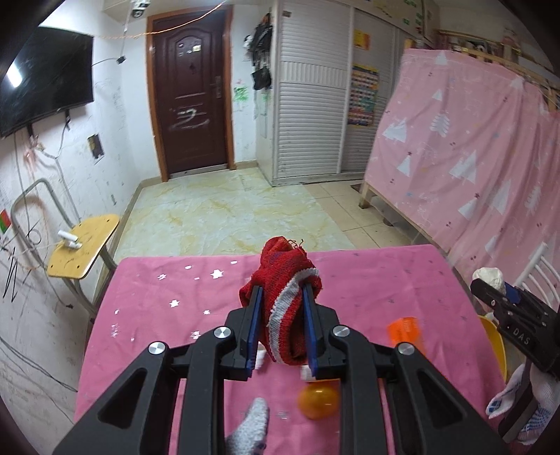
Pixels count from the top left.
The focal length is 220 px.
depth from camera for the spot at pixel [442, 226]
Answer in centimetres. From where the picture was taken, the spot at pixel [442, 226] is about 109 centimetres away.
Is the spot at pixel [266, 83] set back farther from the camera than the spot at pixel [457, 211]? yes
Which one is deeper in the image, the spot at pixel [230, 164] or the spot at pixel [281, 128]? As for the spot at pixel [281, 128] and the spot at pixel [230, 164], the farther away is the spot at pixel [230, 164].
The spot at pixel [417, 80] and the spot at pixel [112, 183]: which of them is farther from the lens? When the spot at pixel [417, 80] and the spot at pixel [112, 183] are compared by camera distance, the farther is the spot at pixel [112, 183].
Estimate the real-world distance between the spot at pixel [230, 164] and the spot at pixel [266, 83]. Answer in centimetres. The vector from the spot at pixel [230, 164] to the spot at pixel [266, 83] has a length of 114 centimetres.
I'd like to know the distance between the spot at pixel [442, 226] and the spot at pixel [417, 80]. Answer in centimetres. Measured in 3D, the distance from the spot at pixel [442, 226] to the spot at pixel [417, 80] is 108 centimetres.
